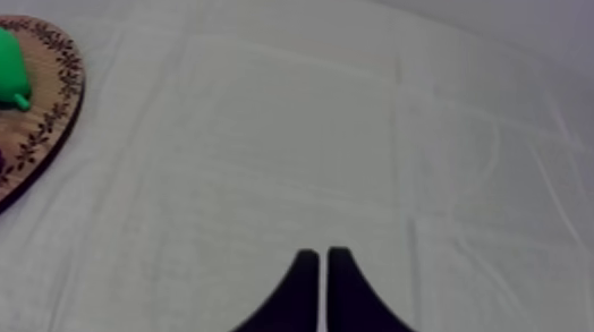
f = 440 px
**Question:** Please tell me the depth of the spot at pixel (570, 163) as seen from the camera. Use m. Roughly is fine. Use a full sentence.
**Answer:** The estimated depth of the spot at pixel (570, 163) from the camera is 0.44 meters.

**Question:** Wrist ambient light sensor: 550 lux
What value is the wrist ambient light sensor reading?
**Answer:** The wrist ambient light sensor reads 550 lux.

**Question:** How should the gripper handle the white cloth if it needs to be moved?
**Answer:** Pinch it gently and lift it slowly so it doesn't drag along anything resting on it.

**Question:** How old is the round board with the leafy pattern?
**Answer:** I can't tell its age from a photo.

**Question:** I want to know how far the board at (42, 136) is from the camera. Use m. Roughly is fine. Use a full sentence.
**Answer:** From the lens, the board at (42, 136) is about 0.33 meters away.

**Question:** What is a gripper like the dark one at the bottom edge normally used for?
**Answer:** Grasping and holding things

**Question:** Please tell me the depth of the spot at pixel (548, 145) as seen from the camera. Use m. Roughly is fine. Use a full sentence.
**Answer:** Judging by eye, the spot at pixel (548, 145) is 0.45 meters from the camera.

